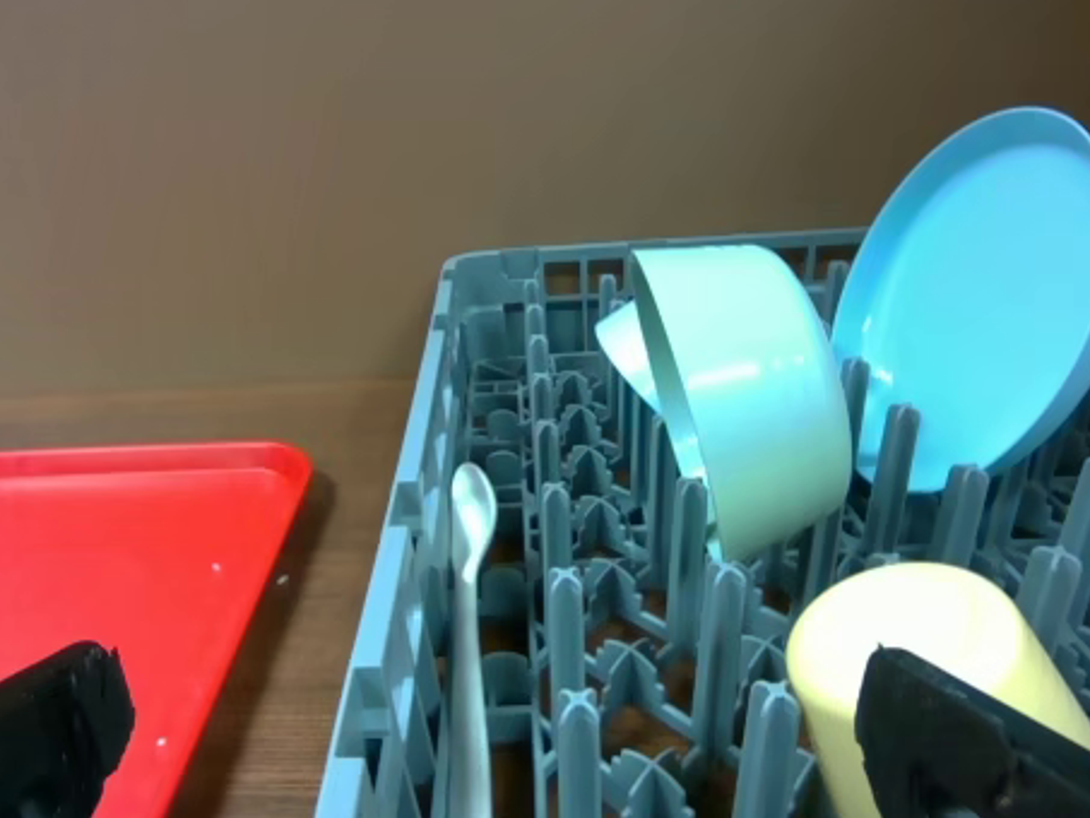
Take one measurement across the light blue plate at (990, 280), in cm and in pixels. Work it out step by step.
Real size ≈ 17.6 cm
Edge pixels: (912, 489), (1057, 112)
Size in pixels = √((1057 − 912)² + (489 − 112)²) = 404 px
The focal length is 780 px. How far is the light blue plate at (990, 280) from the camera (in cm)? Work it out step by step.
Depth = focal length × real size / size in pixels = 780 × 17.6 / 404 = 34.0 cm
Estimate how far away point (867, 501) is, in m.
0.403
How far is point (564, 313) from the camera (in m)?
0.605
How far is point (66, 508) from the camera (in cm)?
48.8
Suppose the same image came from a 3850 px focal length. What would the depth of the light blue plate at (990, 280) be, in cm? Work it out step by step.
Depth = focal length × real size / size in pixels = 3850 × 17.6 / 404 = 167.7 cm
